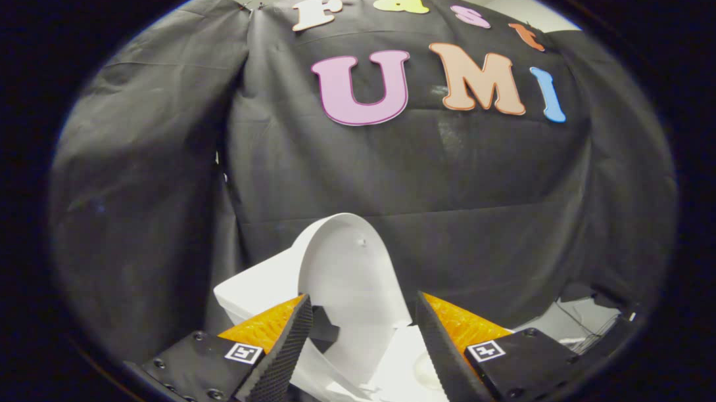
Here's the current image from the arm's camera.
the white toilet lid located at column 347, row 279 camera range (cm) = 38.4
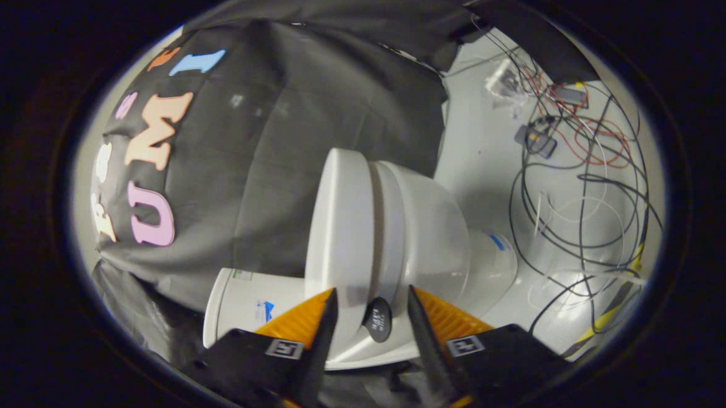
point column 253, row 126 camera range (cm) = 58.4
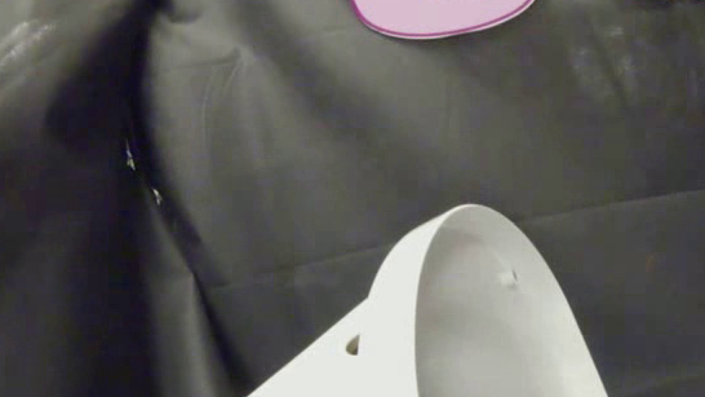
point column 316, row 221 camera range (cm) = 58.7
